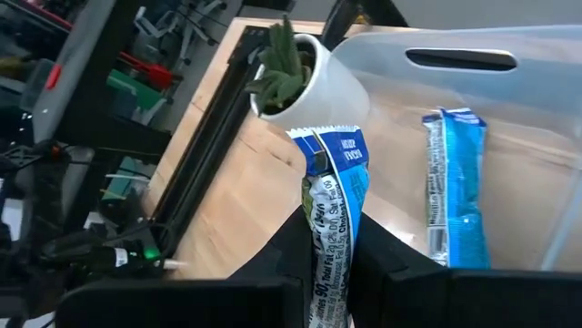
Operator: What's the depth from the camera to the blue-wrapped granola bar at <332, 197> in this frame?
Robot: Approximately 8.2 cm.
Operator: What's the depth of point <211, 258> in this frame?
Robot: Approximately 34.5 cm.
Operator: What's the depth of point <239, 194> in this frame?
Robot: Approximately 34.5 cm.
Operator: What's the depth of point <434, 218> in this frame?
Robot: Approximately 18.0 cm.
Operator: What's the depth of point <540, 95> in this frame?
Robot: Approximately 15.2 cm.
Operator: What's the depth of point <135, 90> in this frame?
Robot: Approximately 264.3 cm.
